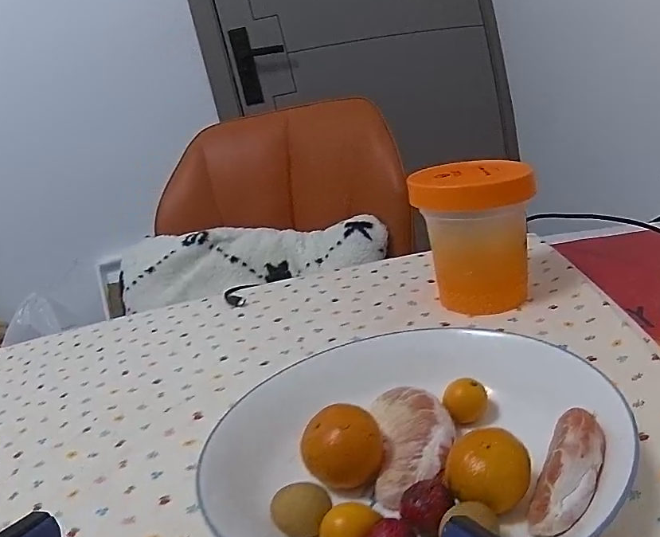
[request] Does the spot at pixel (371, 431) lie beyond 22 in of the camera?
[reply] Nope.
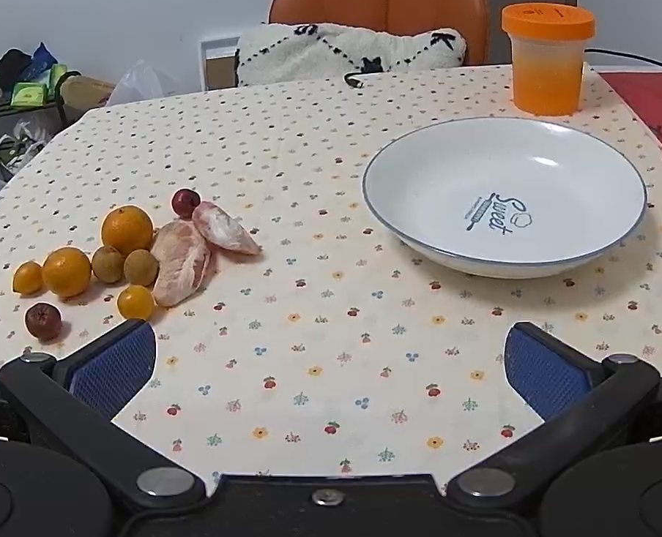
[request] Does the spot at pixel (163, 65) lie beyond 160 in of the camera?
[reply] Nope.
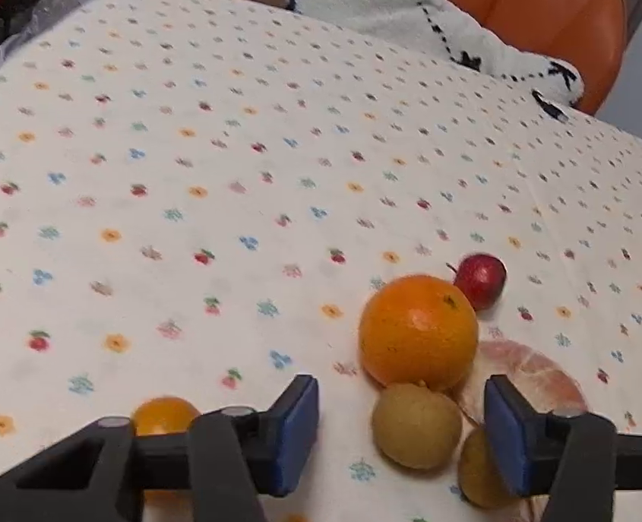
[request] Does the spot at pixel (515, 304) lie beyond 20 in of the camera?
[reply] Nope.
